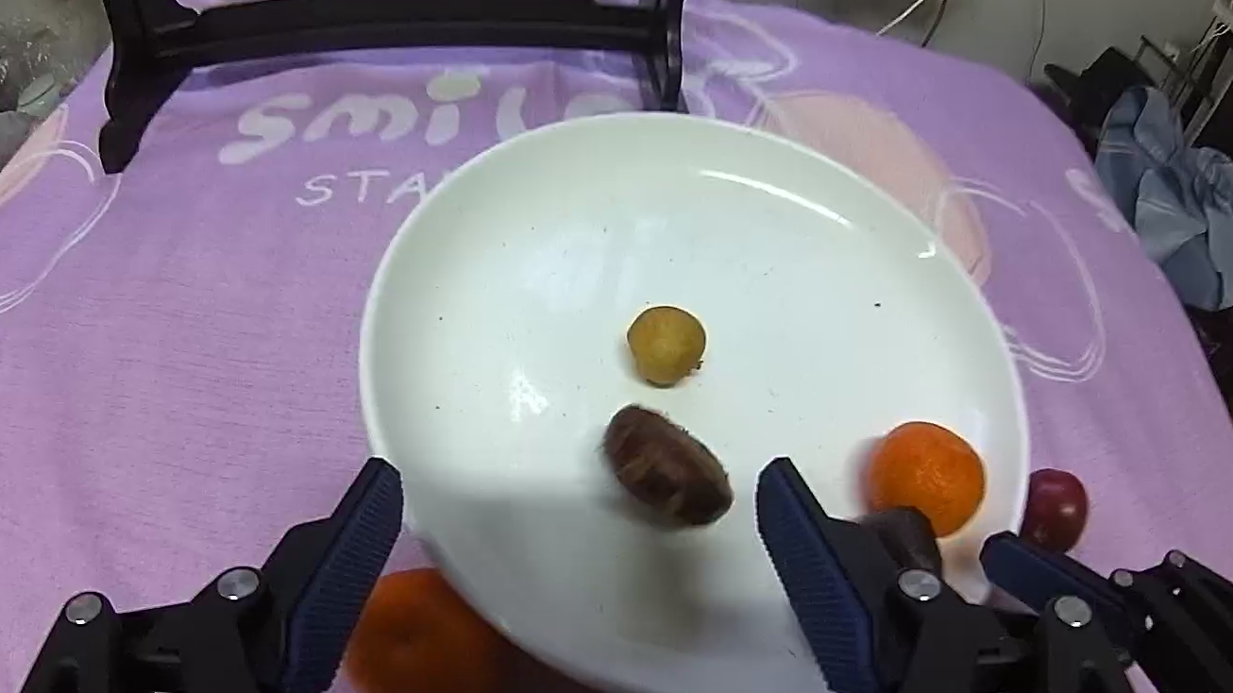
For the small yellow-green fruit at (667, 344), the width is 2.7 cm.
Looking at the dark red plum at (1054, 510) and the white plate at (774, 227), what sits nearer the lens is the dark red plum.
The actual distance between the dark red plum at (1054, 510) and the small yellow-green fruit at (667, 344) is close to 17.4 cm.
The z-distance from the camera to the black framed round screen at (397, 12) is 29.9 cm.
